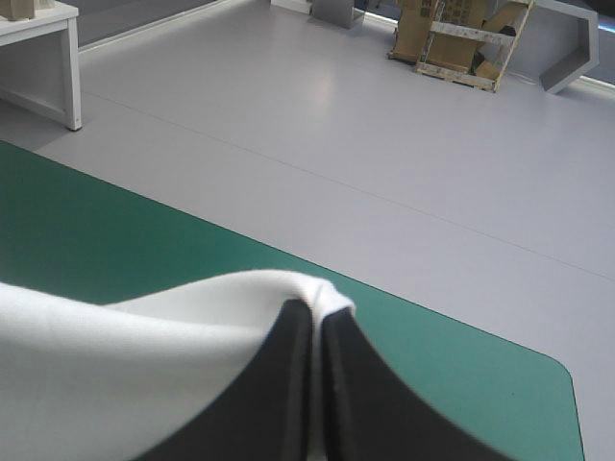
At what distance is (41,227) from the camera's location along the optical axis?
0.736 meters

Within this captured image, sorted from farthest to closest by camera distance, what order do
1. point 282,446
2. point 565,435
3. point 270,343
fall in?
point 565,435
point 270,343
point 282,446

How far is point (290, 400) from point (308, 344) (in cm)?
2.7

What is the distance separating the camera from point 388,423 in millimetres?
68

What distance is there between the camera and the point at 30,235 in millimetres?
715

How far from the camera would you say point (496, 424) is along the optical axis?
62.8 cm

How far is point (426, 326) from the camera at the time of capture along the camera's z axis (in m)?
0.744

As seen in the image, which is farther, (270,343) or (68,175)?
(68,175)

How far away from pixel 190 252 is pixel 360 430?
723 mm

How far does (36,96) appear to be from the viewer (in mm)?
2415

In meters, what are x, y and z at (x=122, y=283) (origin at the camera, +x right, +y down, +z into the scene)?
(-0.262, 0.108, 0.679)

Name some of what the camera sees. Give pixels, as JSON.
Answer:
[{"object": "white bench", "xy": [70, 67]}]

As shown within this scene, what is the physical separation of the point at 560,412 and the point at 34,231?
31.75 inches

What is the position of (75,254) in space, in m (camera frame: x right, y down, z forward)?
(-0.341, 0.068, 0.707)

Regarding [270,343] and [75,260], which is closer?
[270,343]

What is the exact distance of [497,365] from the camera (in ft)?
2.333

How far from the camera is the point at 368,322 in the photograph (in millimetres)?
725

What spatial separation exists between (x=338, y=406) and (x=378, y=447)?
1.4 centimetres
